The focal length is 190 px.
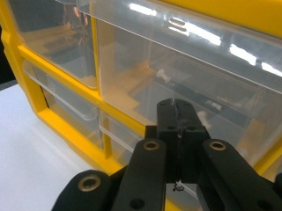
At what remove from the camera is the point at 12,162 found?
24.1 centimetres

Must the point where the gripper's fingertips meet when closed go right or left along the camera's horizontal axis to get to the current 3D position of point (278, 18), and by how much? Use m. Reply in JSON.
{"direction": "right", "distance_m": 0.028}

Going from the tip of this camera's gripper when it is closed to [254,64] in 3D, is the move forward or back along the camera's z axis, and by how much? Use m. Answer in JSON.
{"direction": "back", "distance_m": 0.041}

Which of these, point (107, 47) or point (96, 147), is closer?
point (107, 47)

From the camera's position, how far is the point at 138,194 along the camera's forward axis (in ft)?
0.167

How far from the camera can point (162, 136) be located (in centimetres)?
8.0

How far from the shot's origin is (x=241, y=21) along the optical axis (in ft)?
0.217

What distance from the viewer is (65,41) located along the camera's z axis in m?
0.157

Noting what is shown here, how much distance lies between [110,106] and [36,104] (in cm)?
15.8

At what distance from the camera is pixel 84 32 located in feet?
0.440

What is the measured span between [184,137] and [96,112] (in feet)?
0.356

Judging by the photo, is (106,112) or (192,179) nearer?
(192,179)

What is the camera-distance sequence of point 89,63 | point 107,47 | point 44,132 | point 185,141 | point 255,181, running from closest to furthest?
1. point 255,181
2. point 185,141
3. point 107,47
4. point 89,63
5. point 44,132

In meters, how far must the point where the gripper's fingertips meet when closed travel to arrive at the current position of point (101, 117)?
0.074

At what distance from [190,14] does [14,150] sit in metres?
0.269

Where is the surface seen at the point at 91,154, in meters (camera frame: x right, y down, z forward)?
(-0.058, 0.057, 0.228)

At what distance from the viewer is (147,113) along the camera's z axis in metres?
0.126

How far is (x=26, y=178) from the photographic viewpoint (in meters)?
0.227

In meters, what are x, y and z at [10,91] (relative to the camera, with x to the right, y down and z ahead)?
(-0.216, -0.023, 0.333)

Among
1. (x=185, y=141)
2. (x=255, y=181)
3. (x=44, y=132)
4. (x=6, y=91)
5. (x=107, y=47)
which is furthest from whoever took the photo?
(x=6, y=91)

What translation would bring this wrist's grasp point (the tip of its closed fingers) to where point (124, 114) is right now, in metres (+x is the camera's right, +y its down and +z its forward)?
(-0.029, 0.001, 0.039)

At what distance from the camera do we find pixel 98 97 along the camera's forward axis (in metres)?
0.159

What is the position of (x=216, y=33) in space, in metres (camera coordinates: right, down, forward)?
(0.030, -0.029, 0.074)

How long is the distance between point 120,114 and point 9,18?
148 millimetres

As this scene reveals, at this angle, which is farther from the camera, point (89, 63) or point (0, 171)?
point (0, 171)

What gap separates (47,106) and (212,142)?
0.258m

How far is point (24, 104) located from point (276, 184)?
0.342 meters
